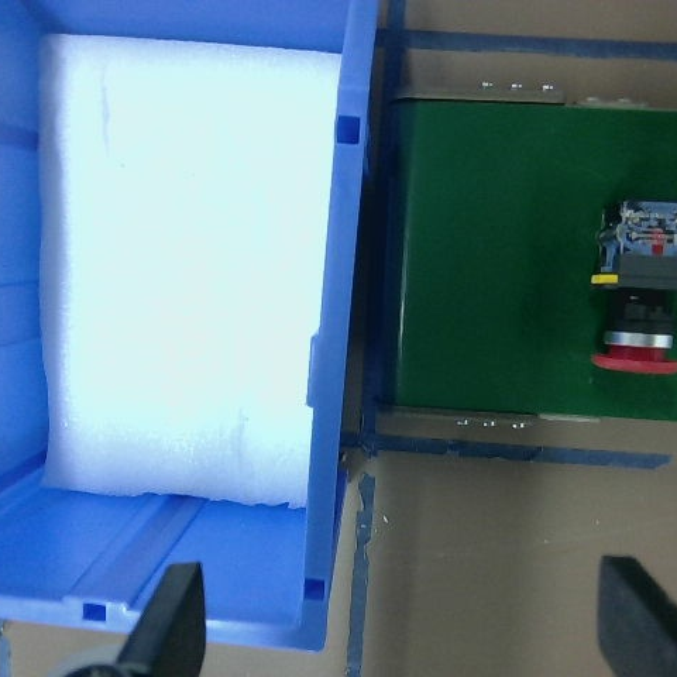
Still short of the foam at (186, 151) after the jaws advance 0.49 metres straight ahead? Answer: nope
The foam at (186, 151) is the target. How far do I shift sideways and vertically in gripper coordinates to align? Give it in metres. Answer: 0.101 metres to the left / 0.138 metres up
